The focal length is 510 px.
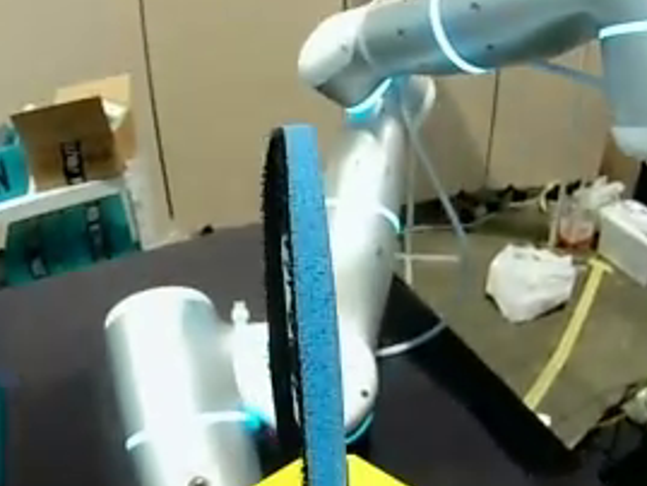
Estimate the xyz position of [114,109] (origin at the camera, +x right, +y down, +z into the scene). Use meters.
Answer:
(-0.656, -0.423, 1.468)

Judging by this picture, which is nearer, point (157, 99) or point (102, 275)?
point (102, 275)

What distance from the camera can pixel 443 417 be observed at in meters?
0.579

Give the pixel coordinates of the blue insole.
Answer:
(306,376)

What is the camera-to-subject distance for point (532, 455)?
516mm

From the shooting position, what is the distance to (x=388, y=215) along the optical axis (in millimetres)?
534

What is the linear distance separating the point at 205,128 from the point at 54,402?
160.8 cm

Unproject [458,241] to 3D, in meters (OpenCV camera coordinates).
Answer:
(0.657, -0.008, 2.428)

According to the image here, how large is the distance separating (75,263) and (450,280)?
59.11 inches

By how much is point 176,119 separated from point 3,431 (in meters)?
1.643

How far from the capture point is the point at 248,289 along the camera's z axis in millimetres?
823

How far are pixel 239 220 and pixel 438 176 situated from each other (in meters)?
1.046

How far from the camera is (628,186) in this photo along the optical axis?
94.13 inches

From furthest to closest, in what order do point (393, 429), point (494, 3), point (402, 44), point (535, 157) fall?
point (535, 157)
point (393, 429)
point (402, 44)
point (494, 3)

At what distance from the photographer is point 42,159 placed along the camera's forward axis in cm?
129.6

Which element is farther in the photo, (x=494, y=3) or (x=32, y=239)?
(x=32, y=239)

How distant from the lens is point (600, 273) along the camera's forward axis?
217.5 cm

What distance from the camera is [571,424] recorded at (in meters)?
1.429
